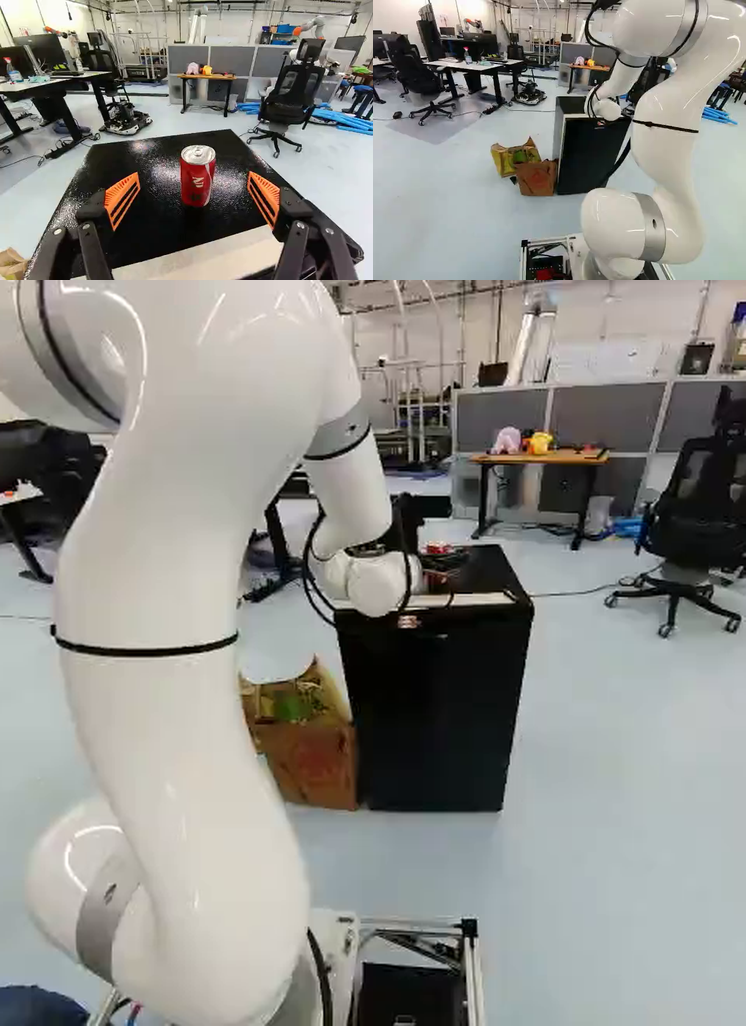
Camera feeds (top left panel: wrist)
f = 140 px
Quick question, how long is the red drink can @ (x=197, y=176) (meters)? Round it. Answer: about 0.11m
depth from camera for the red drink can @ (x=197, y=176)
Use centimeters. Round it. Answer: about 21cm
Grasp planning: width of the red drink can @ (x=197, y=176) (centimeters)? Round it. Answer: about 5cm
